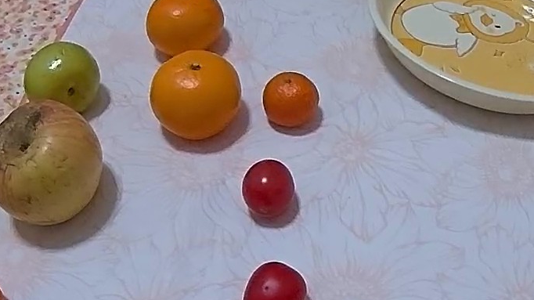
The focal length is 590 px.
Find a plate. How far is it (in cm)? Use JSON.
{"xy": [496, 45], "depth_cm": 43.9}
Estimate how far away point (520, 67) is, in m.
0.424
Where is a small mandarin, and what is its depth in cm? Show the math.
Location: (290, 100)
Edge pixels: (290, 72), (290, 130)
Apparent size = 130 - 72 = 58 px
Real size ≈ 3.7 cm
Distance = focal length · real size / apparent size = 590 · 3.7 / 58 = 37.6 cm
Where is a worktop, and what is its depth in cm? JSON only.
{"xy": [492, 222], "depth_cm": 34.2}
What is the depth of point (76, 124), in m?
0.300
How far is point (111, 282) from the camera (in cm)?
30.4
